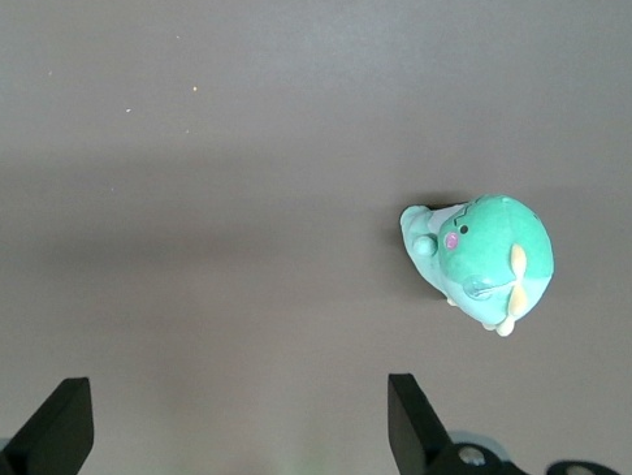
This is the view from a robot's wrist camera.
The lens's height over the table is 598 mm.
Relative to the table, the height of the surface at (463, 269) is 160 mm.
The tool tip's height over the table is 451 mm.
